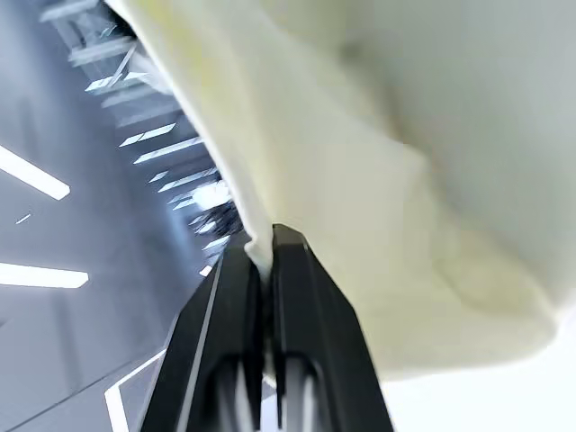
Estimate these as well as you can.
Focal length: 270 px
From the look of it, the point at x=315, y=268 is 6.6 centimetres from the camera.
The z-distance from the camera to the point at x=242, y=254 is 6.9 centimetres.
From where the picture was taken, the point at x=265, y=292 is about 6.8 centimetres away.
